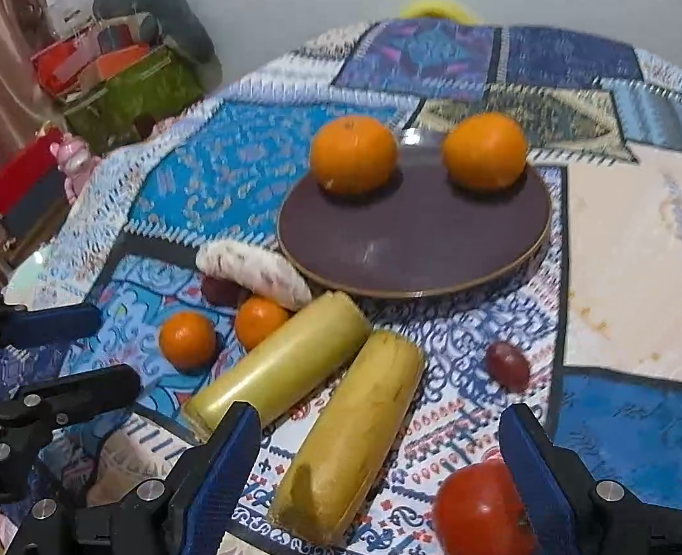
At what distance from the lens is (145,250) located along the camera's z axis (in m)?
0.341

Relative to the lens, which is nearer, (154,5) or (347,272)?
(347,272)

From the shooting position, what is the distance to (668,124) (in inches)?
13.04

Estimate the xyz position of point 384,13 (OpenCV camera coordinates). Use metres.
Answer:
(0.128, -0.917, 1.163)

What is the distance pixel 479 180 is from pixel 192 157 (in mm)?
293

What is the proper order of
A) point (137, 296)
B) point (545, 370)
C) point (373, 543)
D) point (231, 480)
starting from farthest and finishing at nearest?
point (137, 296)
point (545, 370)
point (373, 543)
point (231, 480)

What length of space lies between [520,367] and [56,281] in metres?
0.446

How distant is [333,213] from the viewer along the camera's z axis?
1.004 ft

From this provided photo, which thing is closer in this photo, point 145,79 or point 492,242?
point 492,242

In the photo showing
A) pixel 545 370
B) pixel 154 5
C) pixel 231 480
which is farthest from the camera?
pixel 154 5

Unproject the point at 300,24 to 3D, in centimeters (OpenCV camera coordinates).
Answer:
(-16.9, -94.5, 127.7)

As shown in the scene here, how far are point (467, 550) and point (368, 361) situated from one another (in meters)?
0.096

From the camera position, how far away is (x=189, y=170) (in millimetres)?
386

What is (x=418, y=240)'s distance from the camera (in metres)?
0.267

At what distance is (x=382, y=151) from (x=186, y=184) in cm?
20.8

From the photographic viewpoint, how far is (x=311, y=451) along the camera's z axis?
156 mm

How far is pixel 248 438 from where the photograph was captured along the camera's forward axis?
0.100 metres

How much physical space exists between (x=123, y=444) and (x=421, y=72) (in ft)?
1.768

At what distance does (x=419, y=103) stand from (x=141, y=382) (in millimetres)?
425

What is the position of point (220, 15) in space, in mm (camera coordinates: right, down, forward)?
(-501, -1055, 1304)

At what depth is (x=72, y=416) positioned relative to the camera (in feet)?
0.392

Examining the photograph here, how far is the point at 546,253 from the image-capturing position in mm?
242

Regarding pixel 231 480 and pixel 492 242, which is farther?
pixel 492 242
